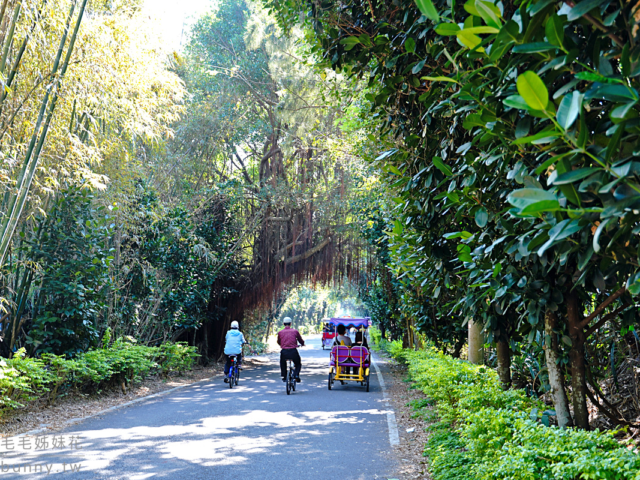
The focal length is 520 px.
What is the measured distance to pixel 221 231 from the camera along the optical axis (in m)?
17.4

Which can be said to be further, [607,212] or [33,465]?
[33,465]

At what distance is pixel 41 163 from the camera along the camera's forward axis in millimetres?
7925

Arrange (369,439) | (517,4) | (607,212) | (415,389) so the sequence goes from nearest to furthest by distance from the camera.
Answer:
(607,212), (517,4), (369,439), (415,389)

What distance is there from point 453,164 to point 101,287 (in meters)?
7.49

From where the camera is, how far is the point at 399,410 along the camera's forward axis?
9590mm

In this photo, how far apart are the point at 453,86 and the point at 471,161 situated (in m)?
0.87

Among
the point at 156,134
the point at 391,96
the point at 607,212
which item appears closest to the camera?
the point at 607,212

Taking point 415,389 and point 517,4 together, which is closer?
point 517,4

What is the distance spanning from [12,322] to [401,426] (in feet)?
21.1

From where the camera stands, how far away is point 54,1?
6.60 m

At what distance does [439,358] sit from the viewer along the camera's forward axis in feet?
31.6

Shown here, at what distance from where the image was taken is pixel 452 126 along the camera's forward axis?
395 centimetres

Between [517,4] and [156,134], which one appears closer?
[517,4]

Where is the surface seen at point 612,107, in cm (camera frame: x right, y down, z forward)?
(121, -55, 218)

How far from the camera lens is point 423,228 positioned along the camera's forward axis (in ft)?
15.5

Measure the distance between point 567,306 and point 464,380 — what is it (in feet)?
9.44

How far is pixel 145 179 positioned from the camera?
43.0ft

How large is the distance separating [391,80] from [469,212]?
152cm

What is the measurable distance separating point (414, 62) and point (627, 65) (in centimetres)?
273

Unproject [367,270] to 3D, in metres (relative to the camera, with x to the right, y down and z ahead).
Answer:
(1.73, 1.13, 19.03)

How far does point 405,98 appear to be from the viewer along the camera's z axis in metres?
5.05

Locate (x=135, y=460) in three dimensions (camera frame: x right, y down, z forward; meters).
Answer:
(-1.94, 2.31, 5.43)
